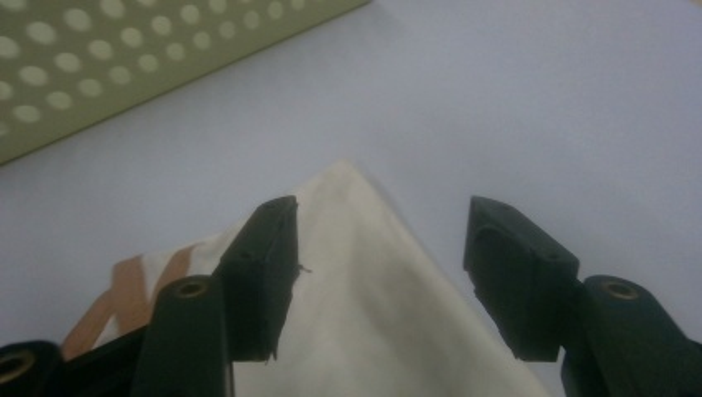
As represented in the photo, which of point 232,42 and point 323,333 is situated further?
point 232,42

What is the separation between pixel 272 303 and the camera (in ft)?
0.244

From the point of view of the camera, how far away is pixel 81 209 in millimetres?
170

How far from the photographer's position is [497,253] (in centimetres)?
8.3

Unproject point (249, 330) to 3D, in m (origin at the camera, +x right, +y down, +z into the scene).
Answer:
(-0.020, 0.026, 0.070)

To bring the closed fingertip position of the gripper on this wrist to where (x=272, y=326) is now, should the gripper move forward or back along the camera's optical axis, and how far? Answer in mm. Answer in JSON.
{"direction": "back", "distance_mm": 38}

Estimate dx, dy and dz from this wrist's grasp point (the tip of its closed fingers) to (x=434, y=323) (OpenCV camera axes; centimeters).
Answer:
(2.3, 4.1, 2.6)

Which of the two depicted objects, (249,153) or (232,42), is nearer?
(249,153)

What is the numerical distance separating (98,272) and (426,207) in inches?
5.74

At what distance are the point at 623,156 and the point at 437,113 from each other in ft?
0.298

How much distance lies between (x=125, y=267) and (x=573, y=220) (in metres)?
0.194

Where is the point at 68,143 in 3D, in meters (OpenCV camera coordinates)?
(-0.151, -0.030, 0.191)

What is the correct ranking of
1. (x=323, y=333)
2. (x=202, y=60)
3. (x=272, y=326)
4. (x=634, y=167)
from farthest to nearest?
(x=202, y=60) > (x=634, y=167) > (x=323, y=333) > (x=272, y=326)

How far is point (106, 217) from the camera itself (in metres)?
0.167

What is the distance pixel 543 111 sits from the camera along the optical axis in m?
0.188

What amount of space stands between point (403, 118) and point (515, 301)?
0.131m

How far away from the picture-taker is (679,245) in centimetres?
14.9

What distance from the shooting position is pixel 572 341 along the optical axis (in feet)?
0.216

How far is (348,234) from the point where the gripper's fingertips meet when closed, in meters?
0.048

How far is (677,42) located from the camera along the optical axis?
0.211 meters

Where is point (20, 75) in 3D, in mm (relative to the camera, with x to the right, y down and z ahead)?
(-146, -55, 158)

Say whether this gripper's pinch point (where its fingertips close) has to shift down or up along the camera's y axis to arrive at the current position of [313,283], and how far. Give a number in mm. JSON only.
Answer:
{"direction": "down", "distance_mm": 28}

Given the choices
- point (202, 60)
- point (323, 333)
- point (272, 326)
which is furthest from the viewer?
point (202, 60)

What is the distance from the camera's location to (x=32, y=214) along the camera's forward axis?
17.0 centimetres

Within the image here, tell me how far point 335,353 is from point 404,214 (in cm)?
6.5

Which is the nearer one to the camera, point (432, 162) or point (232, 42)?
point (432, 162)

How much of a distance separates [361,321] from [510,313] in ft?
0.239
